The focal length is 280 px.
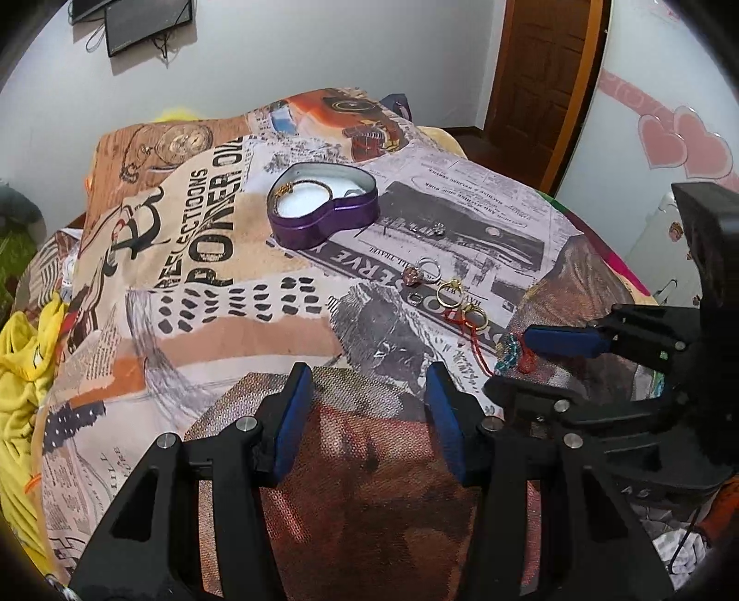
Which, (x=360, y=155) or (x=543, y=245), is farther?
(x=360, y=155)

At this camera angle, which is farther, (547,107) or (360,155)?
(547,107)

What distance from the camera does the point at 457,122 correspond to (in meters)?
1.771

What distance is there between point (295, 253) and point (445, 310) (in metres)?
0.130

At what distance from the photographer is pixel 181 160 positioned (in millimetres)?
408

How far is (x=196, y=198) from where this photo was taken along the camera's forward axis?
26.9 cm

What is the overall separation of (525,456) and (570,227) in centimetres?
30.3

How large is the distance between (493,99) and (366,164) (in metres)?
2.007

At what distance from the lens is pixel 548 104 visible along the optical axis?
1214mm

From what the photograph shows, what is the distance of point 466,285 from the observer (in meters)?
0.200

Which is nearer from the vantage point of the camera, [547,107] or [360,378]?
[360,378]

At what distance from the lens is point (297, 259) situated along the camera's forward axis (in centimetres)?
22.5

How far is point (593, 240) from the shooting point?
0.843 feet

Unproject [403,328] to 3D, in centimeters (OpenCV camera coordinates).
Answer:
(2.1, 1.9, 17.7)

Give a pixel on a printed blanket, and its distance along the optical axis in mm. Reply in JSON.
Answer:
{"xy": [208, 323], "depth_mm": 159}

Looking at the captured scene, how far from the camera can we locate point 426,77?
1363mm

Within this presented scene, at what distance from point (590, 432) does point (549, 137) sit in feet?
6.474

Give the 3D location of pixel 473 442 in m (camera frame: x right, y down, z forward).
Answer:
(0.030, 0.042, 0.072)
